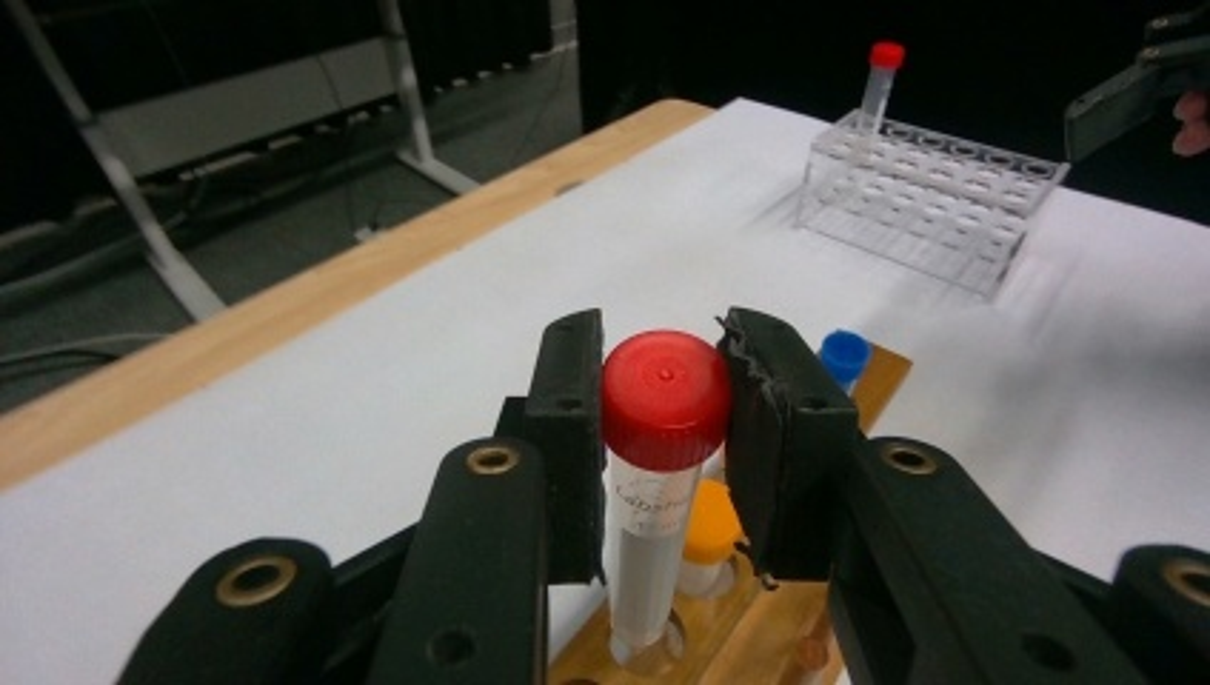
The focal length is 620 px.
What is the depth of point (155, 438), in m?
0.353
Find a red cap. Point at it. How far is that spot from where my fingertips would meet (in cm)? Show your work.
Where the fingertips would meet: at (657, 384), depth ≈ 11.4 cm
Red cap: at (666, 386), depth ≈ 8.9 cm
Ahead = object depth - fingertip depth = 8.9 - 11.4 = -2.5 cm
Right of the fingertips ≈ -0.1 cm
Down from the fingertips ≈ -0.1 cm
Distance = sqrt(ahead^2 + right^2 + down^2) = sqrt((-2.5)^2 + (-0.1)^2 + (-0.1)^2) = 2.5 cm
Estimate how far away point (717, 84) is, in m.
1.443
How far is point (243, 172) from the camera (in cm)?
194.7
